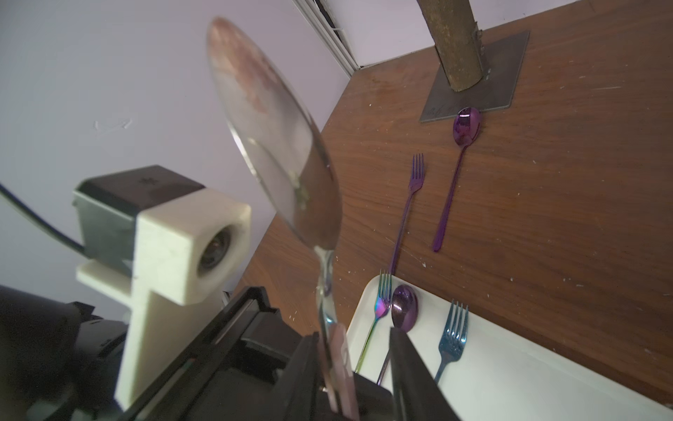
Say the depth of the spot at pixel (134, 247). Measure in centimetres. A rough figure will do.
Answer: 8 cm from the camera.
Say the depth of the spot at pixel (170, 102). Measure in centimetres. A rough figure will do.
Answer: 52 cm from the camera.
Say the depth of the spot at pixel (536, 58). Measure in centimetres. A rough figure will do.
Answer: 32 cm from the camera.
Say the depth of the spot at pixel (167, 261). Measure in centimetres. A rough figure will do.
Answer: 8 cm from the camera.
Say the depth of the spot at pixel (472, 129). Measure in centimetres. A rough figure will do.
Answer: 33 cm from the camera.
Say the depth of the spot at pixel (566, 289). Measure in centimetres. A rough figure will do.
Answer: 21 cm from the camera.
